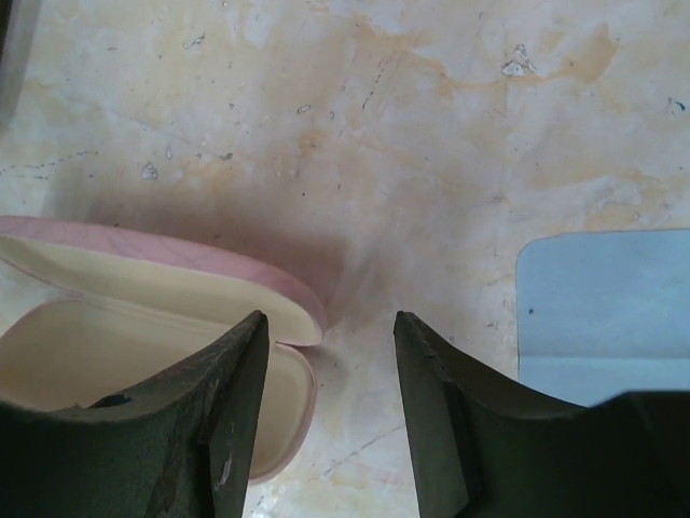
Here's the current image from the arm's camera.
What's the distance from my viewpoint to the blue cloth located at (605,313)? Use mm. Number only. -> 164
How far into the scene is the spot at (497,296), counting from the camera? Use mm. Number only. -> 174
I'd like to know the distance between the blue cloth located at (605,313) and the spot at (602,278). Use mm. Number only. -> 14
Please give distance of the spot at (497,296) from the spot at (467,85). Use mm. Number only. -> 85
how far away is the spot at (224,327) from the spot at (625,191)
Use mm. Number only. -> 182
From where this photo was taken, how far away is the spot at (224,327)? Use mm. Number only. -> 207
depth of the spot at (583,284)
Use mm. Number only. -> 165
